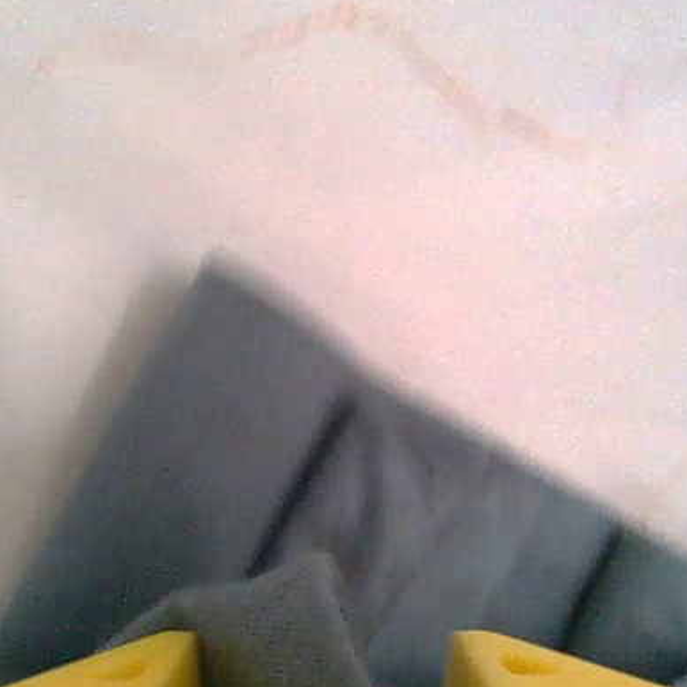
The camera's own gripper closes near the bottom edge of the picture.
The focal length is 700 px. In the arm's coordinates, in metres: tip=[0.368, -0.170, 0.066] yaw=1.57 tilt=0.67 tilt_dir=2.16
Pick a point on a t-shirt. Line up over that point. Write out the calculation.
T-shirt: pixel (454, 515)
Spot straight below the gripper: (324, 667)
Error right in the image ≈ 0.064 m
Error up in the image ≈ 0.003 m
Image right, in the arm's axes = (cos(yaw), sin(yaw)) = (cos(1.57), sin(1.57)) = (0.001, 1.000)
Image up, in the arm's axes = (-sin(yaw), cos(yaw)) = (-1.000, 0.001)
Move = error right * image right + error up * image up = 0.064 * (0.001, 1.000) + 0.003 * (-1.000, 0.001) = (-0.003, 0.064) m
Goal = tip + move = (0.368, -0.170) + (-0.003, 0.064) = (0.365, -0.106) m
Distance to move = sqrt((-0.003)^2 + 0.064^2) = 0.064 m
Lined up already (within 0.02 m)? 0.064 >= 0.02, so no
